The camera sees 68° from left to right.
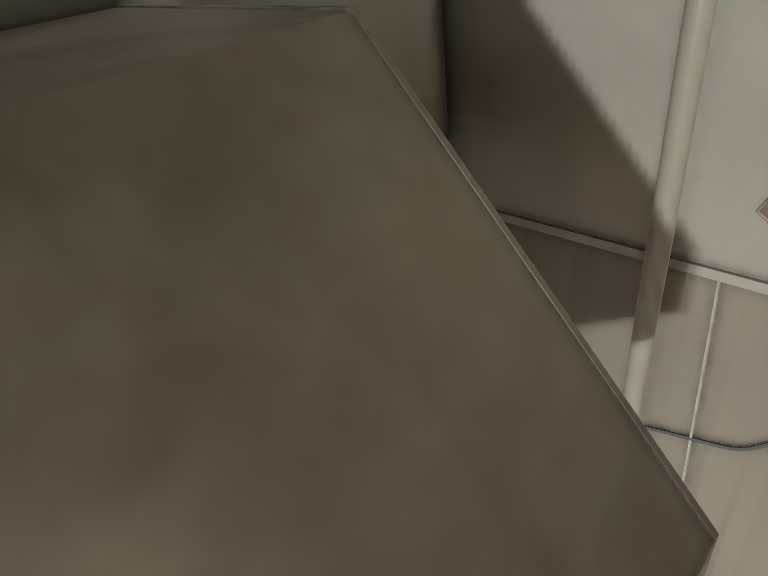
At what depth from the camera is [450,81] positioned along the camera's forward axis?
0.854 metres

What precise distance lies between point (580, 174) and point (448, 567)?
25.61 inches

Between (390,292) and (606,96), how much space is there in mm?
564

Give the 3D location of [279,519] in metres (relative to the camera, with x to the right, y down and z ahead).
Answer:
(-0.039, 0.087, 0.215)

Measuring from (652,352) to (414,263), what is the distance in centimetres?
67.8

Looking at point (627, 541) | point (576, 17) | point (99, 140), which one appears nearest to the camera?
point (99, 140)

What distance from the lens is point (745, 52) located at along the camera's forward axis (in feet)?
1.919

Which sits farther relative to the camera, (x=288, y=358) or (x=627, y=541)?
(x=627, y=541)

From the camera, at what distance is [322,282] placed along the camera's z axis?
0.841ft

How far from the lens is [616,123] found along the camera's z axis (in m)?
0.712

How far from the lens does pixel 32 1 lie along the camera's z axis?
1.503ft

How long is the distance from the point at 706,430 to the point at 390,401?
2.513 feet

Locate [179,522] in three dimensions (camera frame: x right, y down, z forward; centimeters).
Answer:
(-7.1, 8.2, 19.9)

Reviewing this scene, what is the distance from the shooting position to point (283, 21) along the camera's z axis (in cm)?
31.5

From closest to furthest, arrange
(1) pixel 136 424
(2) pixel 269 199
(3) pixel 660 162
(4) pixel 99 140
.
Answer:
(1) pixel 136 424, (4) pixel 99 140, (2) pixel 269 199, (3) pixel 660 162

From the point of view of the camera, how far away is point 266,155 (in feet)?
0.866

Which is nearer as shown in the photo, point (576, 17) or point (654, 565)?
point (654, 565)

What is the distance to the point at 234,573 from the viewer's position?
0.202 m

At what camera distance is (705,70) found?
0.617 meters

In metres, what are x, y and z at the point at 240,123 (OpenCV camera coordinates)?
(-0.066, -0.076, 0.263)

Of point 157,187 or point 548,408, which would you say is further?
point 548,408

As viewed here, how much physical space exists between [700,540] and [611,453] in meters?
0.075

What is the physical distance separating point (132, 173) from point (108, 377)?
83mm
